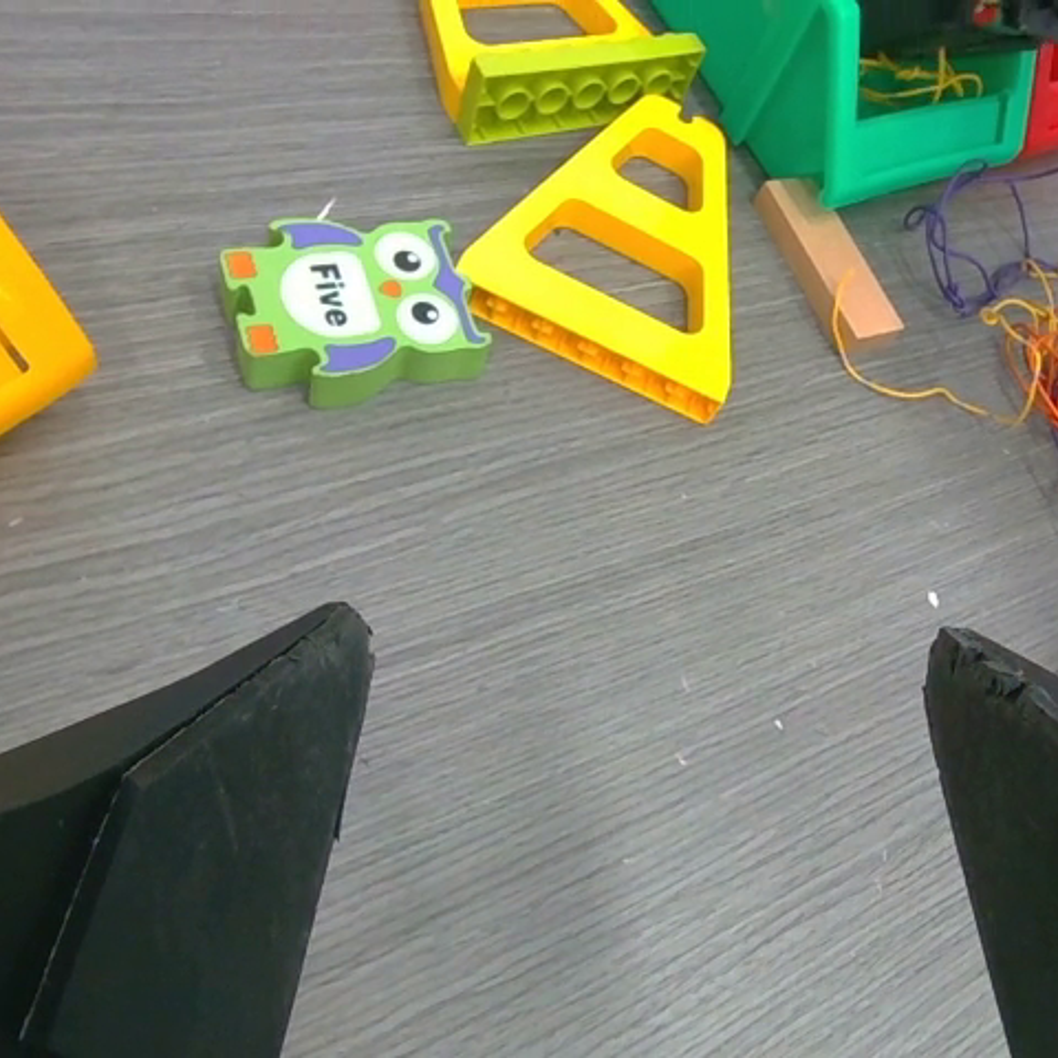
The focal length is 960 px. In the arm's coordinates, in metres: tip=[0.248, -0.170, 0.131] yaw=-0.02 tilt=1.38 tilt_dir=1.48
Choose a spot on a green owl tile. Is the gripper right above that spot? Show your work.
Green owl tile: at (344, 298)
Spot straight below the gripper: (489, 807)
Offset right in the image: about -0.058 m
Offset up in the image: about 0.135 m
Image right, in the arm's axes = (cos(yaw), sin(yaw)) = (cos(-0.02), sin(-0.02)) = (1.000, -0.020)
Image up, in the arm's axes = (-sin(yaw), cos(yaw)) = (0.020, 1.000)
Move = offset right * image right + offset up * image up = -0.058 * (1.000, -0.020) + 0.135 * (0.020, 1.000) = (-0.055, 0.136) m
Target = tip + move = (0.248, -0.170) + (-0.055, 0.136) = (0.193, -0.034) m
Distance to move = sqrt((-0.055)^2 + 0.136^2) = 0.147 m
Lined up (within 0.02 m)? 0.147 >= 0.02, so no
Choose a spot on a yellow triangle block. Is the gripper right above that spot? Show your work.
Yellow triangle block: at (668, 362)
Spot straight below the gripper: (489, 807)
Offset right in the image: about 0.043 m
Offset up in the image: about 0.141 m
Image right, in the arm's axes = (cos(yaw), sin(yaw)) = (cos(-0.02), sin(-0.02)) = (1.000, -0.020)
Image up, in the arm's axes = (-sin(yaw), cos(yaw)) = (0.020, 1.000)
Move = offset right * image right + offset up * image up = 0.043 * (1.000, -0.020) + 0.141 * (0.020, 1.000) = (0.046, 0.140) m
Target = tip + move = (0.248, -0.170) + (0.046, 0.140) = (0.294, -0.030) m
Distance to move = sqrt(0.046^2 + 0.140^2) = 0.147 m
Lined up (within 0.02 m)? 0.147 >= 0.02, so no
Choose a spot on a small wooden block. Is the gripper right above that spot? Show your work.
Small wooden block: at (805, 225)
Spot straight below the gripper: (489, 807)
Offset right in the image: about 0.101 m
Offset up in the image: about 0.224 m
Image right, in the arm's axes = (cos(yaw), sin(yaw)) = (cos(-0.02), sin(-0.02)) = (1.000, -0.020)
Image up, in the arm's axes = (-sin(yaw), cos(yaw)) = (0.020, 1.000)
Move = offset right * image right + offset up * image up = 0.101 * (1.000, -0.020) + 0.224 * (0.020, 1.000) = (0.105, 0.222) m
Target = tip + move = (0.248, -0.170) + (0.105, 0.222) = (0.353, 0.052) m
Distance to move = sqrt(0.105^2 + 0.222^2) = 0.246 m
Lined up (within 0.02 m)? 0.246 >= 0.02, so no
